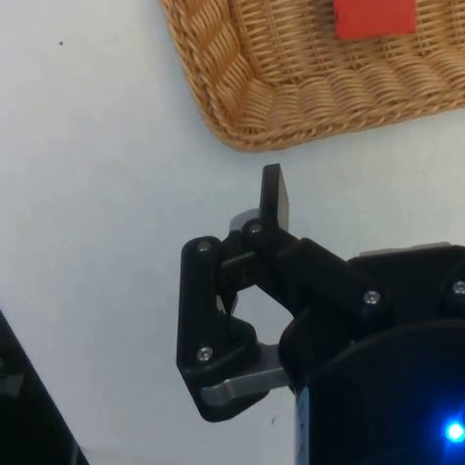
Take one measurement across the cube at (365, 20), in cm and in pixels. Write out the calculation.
Actual size ≈ 4.9 cm
Endpoints: (335, 20), (416, 20)
Size in the image = 416 − 335 = 81 px
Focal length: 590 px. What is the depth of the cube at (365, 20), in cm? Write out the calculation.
Depth = focal length × actual size ÷ size in the image = 590 × 4.9 ÷ 81 = 35.7 cm
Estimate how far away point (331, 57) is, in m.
0.434
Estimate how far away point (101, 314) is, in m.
0.568
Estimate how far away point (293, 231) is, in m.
0.515
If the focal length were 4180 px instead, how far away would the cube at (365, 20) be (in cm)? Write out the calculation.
Depth = focal length × actual size ÷ size in the image = 4180 × 4.9 ÷ 81 = 252.9 cm
